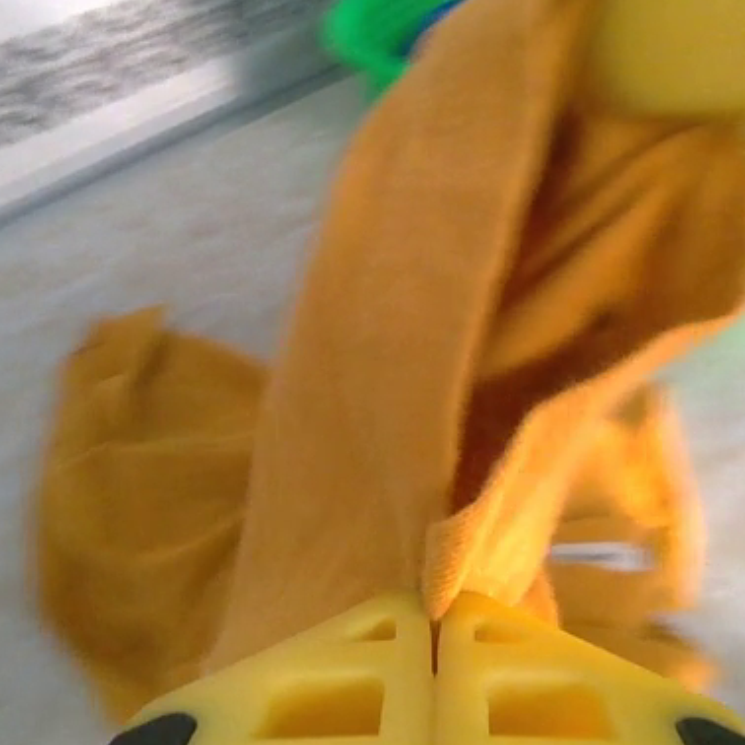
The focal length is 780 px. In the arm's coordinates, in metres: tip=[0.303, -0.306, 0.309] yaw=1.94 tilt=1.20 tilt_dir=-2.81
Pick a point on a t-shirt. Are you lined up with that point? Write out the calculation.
T-shirt: at (403, 328)
Going straight down, the gripper lands at: (435, 636)
Error right in the picture ≈ -0.007 m
Error up in the picture ≈ 0.035 m
Picture right, in the arm's axes = (cos(yaw), sin(yaw)) = (cos(1.94), sin(1.94)) = (-0.361, 0.933)
Picture up, in the arm's axes = (-sin(yaw), cos(yaw)) = (-0.933, -0.361)
Move = error right × picture right + error up × picture up = -0.007 × (-0.361, 0.933) + 0.035 × (-0.933, -0.361) = (-0.030, -0.019) m
Target = tip + move = (0.303, -0.306) + (-0.030, -0.019) = (0.273, -0.325) m
Length of the move = √((-0.030)² + (-0.019)²) = 0.036 m
Lined up (within 0.02 m)? 0.036 ≥ 0.02, so no
